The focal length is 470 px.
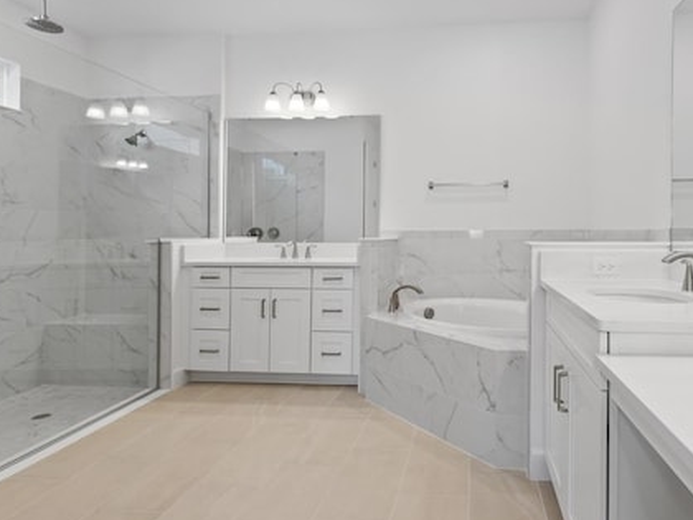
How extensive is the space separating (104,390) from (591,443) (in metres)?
2.90

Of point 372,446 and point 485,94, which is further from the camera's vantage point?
point 485,94

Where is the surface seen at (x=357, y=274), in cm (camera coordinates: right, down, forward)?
(9, 10, 324)

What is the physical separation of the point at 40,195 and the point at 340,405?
213 cm

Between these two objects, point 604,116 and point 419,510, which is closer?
point 419,510

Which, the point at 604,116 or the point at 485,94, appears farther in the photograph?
the point at 485,94

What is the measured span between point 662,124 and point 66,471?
311 centimetres

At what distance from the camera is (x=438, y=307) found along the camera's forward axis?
10.8 ft

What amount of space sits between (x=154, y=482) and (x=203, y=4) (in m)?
3.00

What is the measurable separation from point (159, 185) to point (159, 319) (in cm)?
95

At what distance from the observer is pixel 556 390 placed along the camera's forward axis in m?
1.52

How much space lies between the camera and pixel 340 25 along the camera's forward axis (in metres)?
3.55

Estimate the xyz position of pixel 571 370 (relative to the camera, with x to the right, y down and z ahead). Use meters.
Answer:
(0.69, 0.34, 1.37)

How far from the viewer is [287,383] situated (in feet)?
11.2

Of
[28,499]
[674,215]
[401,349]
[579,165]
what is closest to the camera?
[674,215]

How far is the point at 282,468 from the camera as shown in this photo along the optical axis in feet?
7.30

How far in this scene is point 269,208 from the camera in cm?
385

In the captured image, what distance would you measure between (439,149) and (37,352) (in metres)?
2.89

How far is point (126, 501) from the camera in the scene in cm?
203

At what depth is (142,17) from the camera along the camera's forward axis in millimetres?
3637

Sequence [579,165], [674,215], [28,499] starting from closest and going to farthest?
[674,215] → [28,499] → [579,165]

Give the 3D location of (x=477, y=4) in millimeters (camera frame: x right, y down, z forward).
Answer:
(921, -1786, 3072)

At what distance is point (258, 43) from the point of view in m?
3.82
